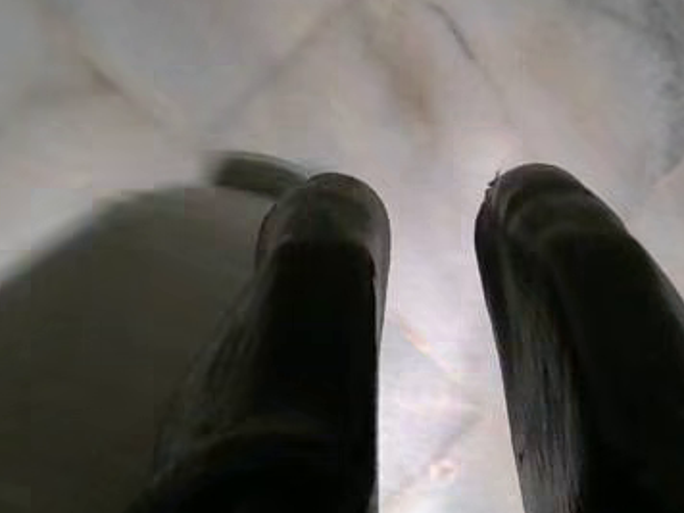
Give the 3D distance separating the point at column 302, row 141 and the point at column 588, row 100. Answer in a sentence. It's about 23.8 cm.
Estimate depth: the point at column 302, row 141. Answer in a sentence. I'd say 60.8 cm.
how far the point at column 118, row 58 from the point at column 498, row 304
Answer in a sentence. That's roughly 55.2 cm.
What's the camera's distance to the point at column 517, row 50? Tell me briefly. 61.7 cm, roughly.
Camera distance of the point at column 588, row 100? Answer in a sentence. It's 62.7 cm away.
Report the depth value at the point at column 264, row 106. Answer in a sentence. I'd say 60.3 cm.
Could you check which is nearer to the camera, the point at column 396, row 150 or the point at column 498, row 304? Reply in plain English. The point at column 498, row 304, by the look of it.
